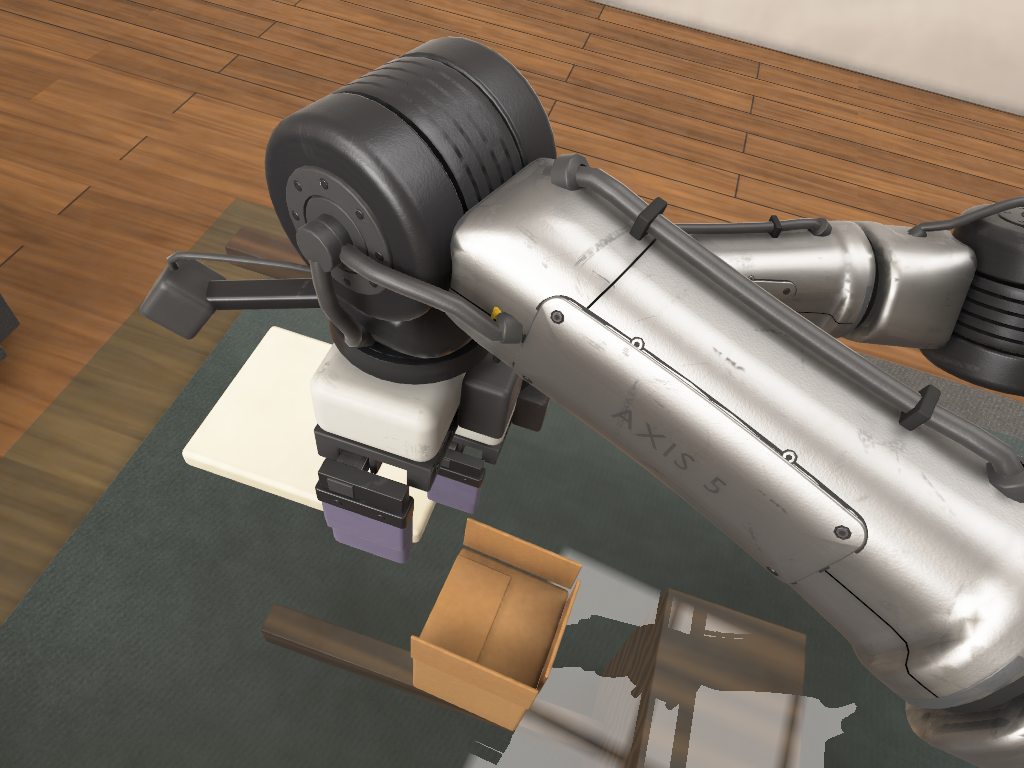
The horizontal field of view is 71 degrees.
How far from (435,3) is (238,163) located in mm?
1028

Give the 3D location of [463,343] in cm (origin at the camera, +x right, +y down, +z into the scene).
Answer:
(-1.8, -1.5, 26.6)

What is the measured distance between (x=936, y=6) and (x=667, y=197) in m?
1.184

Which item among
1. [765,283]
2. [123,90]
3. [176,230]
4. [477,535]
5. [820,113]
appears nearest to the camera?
[765,283]

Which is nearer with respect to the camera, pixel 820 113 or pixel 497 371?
pixel 497 371

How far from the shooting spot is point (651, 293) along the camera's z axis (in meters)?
0.198

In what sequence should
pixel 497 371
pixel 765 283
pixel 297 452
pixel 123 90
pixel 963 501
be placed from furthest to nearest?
1. pixel 123 90
2. pixel 297 452
3. pixel 765 283
4. pixel 497 371
5. pixel 963 501

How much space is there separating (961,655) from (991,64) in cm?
277.8

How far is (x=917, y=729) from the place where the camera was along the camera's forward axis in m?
0.204

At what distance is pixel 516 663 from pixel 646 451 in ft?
1.321

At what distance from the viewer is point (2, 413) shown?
1.283 meters

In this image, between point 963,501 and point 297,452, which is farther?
point 297,452

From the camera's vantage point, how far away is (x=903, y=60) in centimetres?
235.8

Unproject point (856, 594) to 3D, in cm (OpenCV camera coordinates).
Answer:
(9.5, 5.8, 19.6)

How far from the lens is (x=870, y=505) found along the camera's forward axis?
183 millimetres

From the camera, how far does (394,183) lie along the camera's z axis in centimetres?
19.4

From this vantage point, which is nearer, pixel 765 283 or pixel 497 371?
pixel 497 371

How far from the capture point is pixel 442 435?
0.945 feet

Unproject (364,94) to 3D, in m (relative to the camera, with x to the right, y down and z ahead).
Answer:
(-0.043, -0.085, 0.208)

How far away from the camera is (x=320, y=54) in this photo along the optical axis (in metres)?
2.104

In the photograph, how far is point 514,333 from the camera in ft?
0.697

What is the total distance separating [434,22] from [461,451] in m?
2.182

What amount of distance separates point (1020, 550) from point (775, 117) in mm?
2295
